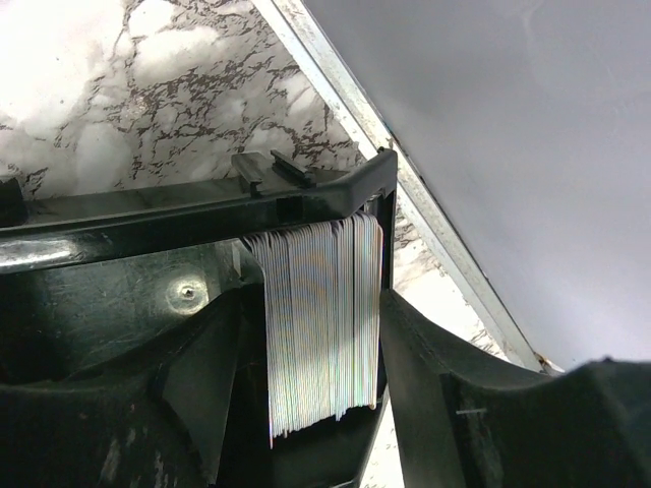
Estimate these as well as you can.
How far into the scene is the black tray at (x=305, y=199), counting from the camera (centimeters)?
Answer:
Close to 11.0 cm.
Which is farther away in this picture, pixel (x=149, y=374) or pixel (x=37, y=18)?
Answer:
Pixel (x=37, y=18) is more distant.
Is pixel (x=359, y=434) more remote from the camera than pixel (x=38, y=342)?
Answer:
Yes
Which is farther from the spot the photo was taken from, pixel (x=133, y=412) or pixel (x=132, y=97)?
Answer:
Pixel (x=132, y=97) is further.
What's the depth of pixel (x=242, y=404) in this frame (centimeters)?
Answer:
Looks like 15.2 cm.
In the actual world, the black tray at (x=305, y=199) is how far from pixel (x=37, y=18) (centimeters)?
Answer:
Roughly 11.5 cm in a straight line.
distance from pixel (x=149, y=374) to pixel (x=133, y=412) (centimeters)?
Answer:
0.9 cm
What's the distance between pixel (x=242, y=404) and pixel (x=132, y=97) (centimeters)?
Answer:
Just about 12.5 cm.
